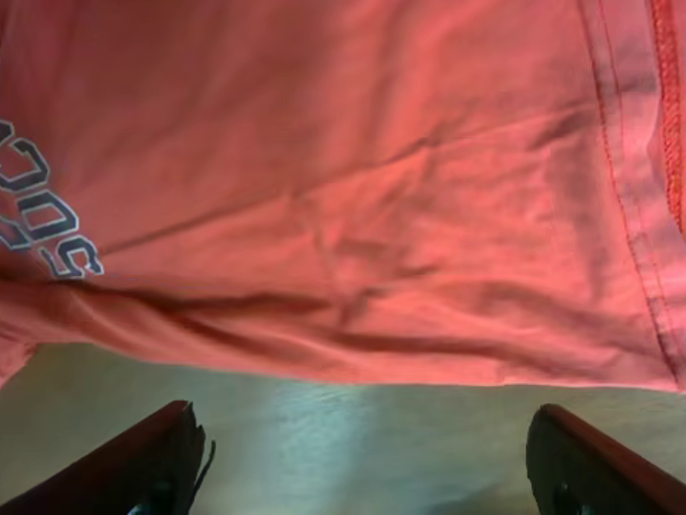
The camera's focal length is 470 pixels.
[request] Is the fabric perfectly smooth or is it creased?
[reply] It is creased, with several wrinkles running across it.
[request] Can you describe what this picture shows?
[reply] A wrinkled red garment with dark, pale-edged lettering lies on a grayish-green surface, with two dark gripper fingers at the bottom of the view.
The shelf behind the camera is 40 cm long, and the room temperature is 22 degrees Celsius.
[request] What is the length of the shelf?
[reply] 40 cm
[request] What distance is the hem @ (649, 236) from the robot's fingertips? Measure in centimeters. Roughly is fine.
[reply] 15 cm
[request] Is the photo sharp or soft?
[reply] It is rather soft, with fine detail blurred.
